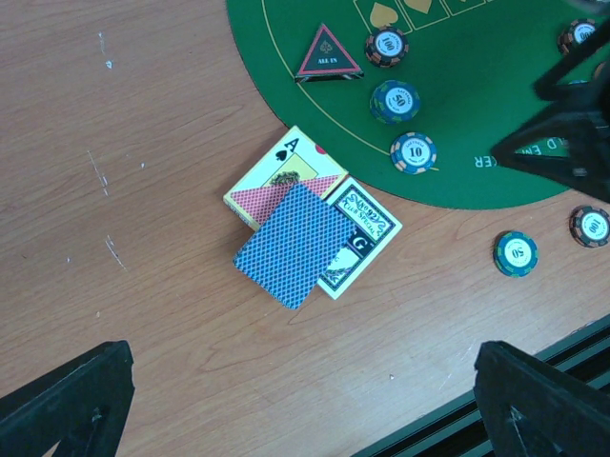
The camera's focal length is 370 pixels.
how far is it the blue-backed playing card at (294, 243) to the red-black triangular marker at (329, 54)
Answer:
19.2 centimeters.
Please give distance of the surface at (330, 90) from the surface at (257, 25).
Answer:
9.9 centimeters.
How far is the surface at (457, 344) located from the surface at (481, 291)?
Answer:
5.3 centimeters.
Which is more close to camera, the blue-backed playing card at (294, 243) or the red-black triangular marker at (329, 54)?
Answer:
The blue-backed playing card.
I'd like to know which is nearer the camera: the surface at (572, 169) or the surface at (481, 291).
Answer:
The surface at (572, 169).
